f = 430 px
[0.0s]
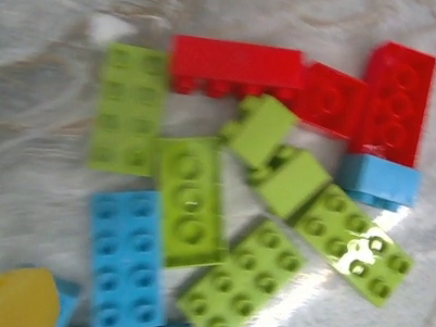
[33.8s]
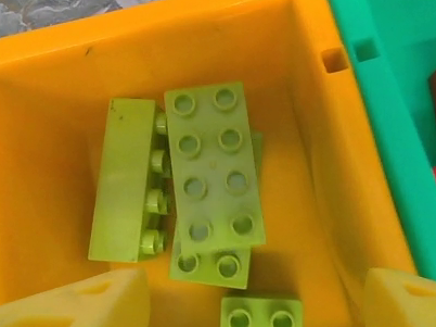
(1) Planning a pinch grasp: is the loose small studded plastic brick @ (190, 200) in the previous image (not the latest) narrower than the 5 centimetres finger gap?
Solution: Yes.
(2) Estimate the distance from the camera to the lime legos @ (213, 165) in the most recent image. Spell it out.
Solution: Sixteen centimetres.
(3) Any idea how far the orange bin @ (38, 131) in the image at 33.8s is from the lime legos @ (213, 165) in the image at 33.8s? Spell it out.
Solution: Six centimetres.
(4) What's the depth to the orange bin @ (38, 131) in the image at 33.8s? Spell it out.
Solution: Fifteen centimetres.
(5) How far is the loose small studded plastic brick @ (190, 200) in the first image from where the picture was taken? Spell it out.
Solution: Twenty-one centimetres.
